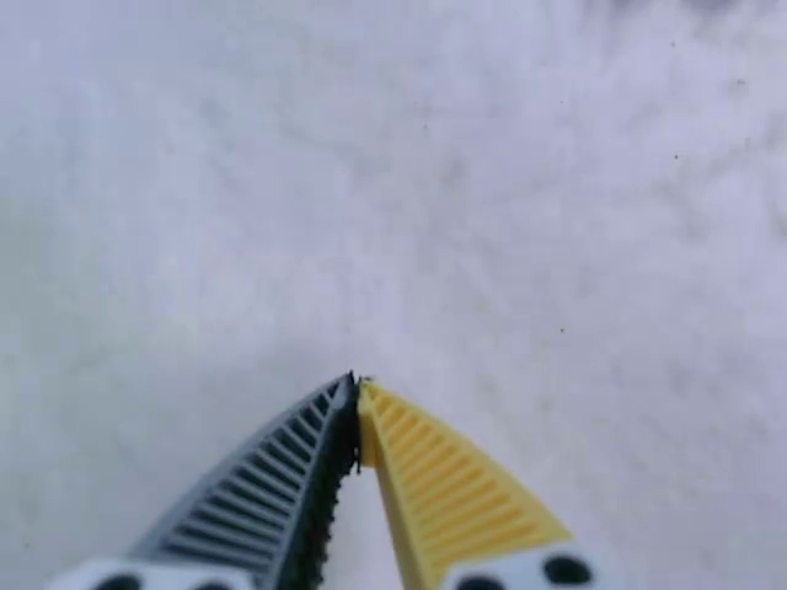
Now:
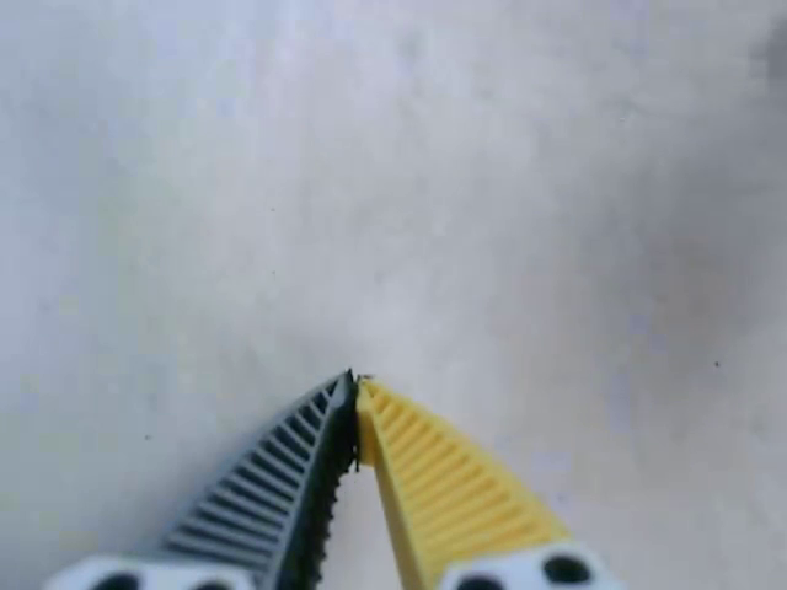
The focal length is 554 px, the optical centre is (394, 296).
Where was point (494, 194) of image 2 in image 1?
[322, 228]
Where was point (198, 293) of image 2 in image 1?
[53, 392]
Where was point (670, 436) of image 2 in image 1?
[530, 416]
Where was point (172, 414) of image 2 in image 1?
[49, 519]
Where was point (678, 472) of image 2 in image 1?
[544, 448]
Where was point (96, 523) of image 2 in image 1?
out of view
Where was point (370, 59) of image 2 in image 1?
[180, 128]
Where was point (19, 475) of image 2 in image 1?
out of view
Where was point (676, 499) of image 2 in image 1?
[549, 474]
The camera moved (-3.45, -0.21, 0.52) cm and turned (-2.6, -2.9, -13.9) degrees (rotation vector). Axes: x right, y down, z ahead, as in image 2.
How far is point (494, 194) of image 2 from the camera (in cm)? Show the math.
Same point in image 1: (322, 228)
Lens distortion: small
Corrected for the turn = (322, 228) rotated by (2.6, 2.9, 13.9) degrees = (371, 191)
Parallax in x = 371 − 494 = -123 px
Pixels from centre = 371 − 394 = -23 px
Depth = (focal length × move right − pixels from centre × move ahead) / parallax = (554 × (-3.45) − (-23) × 0.52) / (-123) = (-1911.3 − (-11.96)) / (-123) = -1899.34 / (-123) = 15.4 cm
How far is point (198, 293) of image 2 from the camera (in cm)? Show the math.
Same point in image 1: (53, 392)
Lens distortion: small
Corrected for the turn = (53, 392) rotated by (2.6, 2.9, 13.9) degrees = (82, 286)
Parallax in x = 82 − 198 = -116 px
Pixels from centre = 82 − 394 = -312 px
Depth = (focal length × move right − pixels from centre × move ahead) / parallax = (554 × (-3.45) − (-312) × 0.52) / (-116) = (-1911.3 − (-162.24)) / (-116) = -1749.06 / (-116) = 15.1 cm
